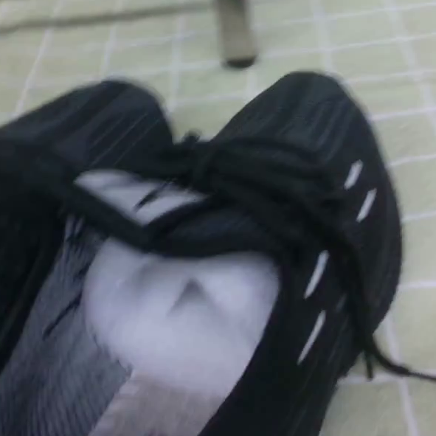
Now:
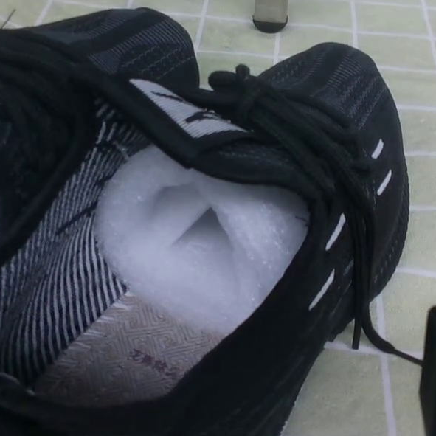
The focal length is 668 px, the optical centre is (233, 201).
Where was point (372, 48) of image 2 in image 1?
[345, 62]
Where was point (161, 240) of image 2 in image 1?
[155, 315]
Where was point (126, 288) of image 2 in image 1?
[130, 369]
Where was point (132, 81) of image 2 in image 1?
[79, 179]
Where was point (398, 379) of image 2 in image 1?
[419, 402]
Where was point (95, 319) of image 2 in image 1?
[103, 410]
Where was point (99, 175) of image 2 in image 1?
[78, 267]
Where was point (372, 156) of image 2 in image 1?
[346, 184]
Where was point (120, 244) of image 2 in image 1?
[113, 329]
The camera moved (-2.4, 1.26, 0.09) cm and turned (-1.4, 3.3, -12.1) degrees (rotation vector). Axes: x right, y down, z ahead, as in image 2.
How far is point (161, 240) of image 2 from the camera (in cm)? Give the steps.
Same point in image 1: (155, 315)
Lens distortion: small
With the camera's turn undone = (155, 315) rotated by (1.4, -3.3, 12.1) degrees = (96, 276)
Shift in x = 96 - 161 = -65 px
Pixels from centre = 96 - 233 = -137 px
Depth = (focal length * move right - pixels from centre * move ahead) / shift = (668 * (-2.4) - (-137) * 0.09) / (-65) = (-1603.2 - (-12.33)) / (-65) = -1590.87 / (-65) = 24.5 cm
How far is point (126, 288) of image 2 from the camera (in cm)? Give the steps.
Same point in image 1: (130, 369)
Lens distortion: small
With the camera's turn undone = (130, 369) rotated by (1.4, -3.3, 12.1) degrees = (60, 324)
Shift in x = 60 - 126 = -66 px
Pixels from centre = 60 - 233 = -173 px
Depth = (focal length * move right - pixels from centre * move ahead) / shift = (668 * (-2.4) - (-173) * 0.09) / (-66) = (-1603.2 - (-15.57)) / (-66) = -1587.63 / (-66) = 24.1 cm
